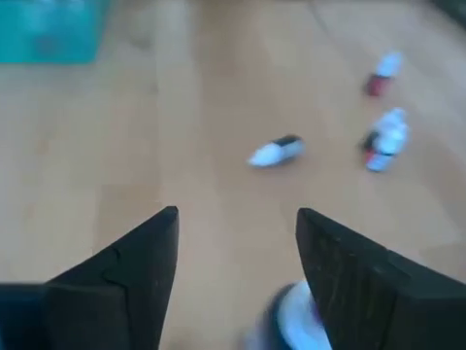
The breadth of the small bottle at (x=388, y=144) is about 2.1 cm.
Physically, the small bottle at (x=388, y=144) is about 4.7 cm in length.
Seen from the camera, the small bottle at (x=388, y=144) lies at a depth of 26.0 cm.
